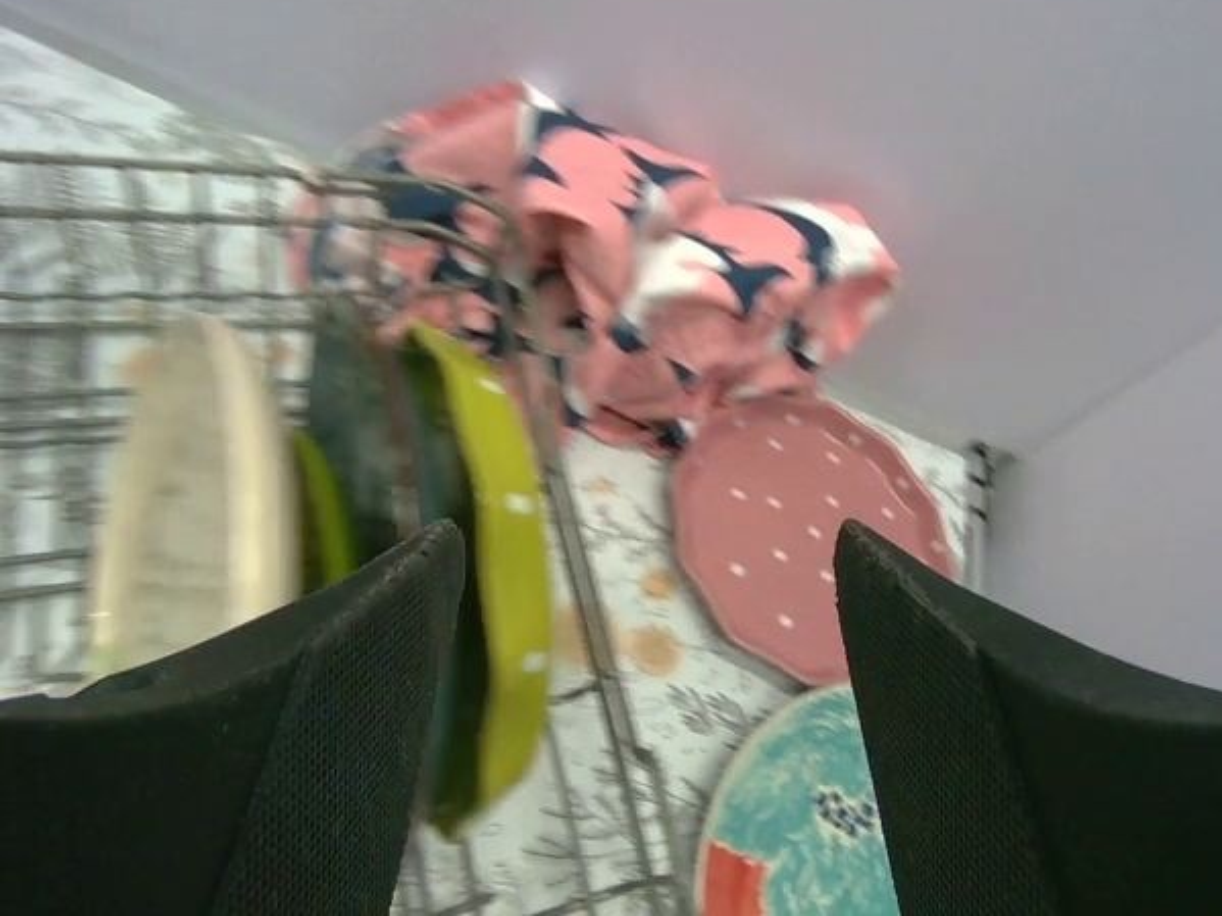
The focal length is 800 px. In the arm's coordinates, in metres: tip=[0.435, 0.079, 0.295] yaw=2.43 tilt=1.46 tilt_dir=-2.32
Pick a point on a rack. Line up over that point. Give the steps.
Rack: pixel (115, 243)
Where the gripper would land: (518, 694)
Gap right in the image ≈ -0.222 m
Gap up in the image ≈ 0.265 m
Image right, in the arm's axes = (cos(yaw), sin(yaw)) = (cos(2.43), sin(2.43)) = (-0.757, 0.653)
Image up, in the arm's axes = (-sin(yaw), cos(yaw)) = (-0.653, -0.757)
Move = gap right · image right + gap up · image up = -0.222 · (-0.757, 0.653) + 0.265 · (-0.653, -0.757) = (-0.005, -0.346) m
New position = tip + move = (0.435, 0.079) + (-0.005, -0.346) = (0.430, -0.267) m
Length of the move = √((-0.005)² + (-0.346)²) = 0.346 m
Lined up before moving (within 0.02 m)? 0.346 ≥ 0.02, so no
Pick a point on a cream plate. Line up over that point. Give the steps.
Cream plate: pixel (196, 557)
Where the gripper would land: (518, 694)
Gap right in the image ≈ -0.104 m
Gap up in the image ≈ 0.044 m
Image right, in the arm's axes = (cos(yaw), sin(yaw)) = (cos(2.43), sin(2.43)) = (-0.757, 0.653)
Image up, in the arm's axes = (-sin(yaw), cos(yaw)) = (-0.653, -0.757)
Move = gap right · image right + gap up · image up = -0.104 · (-0.757, 0.653) + 0.044 · (-0.653, -0.757) = (0.050, -0.101) m
New position = tip + move = (0.435, 0.079) + (0.050, -0.101) = (0.485, -0.022) m
Length of the move = √(0.050² + (-0.101)²) = 0.113 m
Lined up before moving (within 0.02 m)? 0.113 ≥ 0.02, so no
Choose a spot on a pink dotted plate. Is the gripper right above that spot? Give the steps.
Pink dotted plate: pixel (768, 482)
Where the gripper would land: (518, 694)
Gap right in the image ≈ 0.177 m
Gap up in the image ≈ 0.193 m
Image right, in the arm's axes = (cos(yaw), sin(yaw)) = (cos(2.43), sin(2.43)) = (-0.757, 0.653)
Image up, in the arm's axes = (-sin(yaw), cos(yaw)) = (-0.653, -0.757)
Move = gap right · image right + gap up · image up = 0.177 · (-0.757, 0.653) + 0.193 · (-0.653, -0.757) = (-0.260, -0.031) m
New position = tip + move = (0.435, 0.079) + (-0.260, -0.031) = (0.175, 0.048) m
Length of the move = √((-0.260)² + (-0.031)²) = 0.262 m
Lined up (within 0.02 m)? 0.262 ≥ 0.02, so no
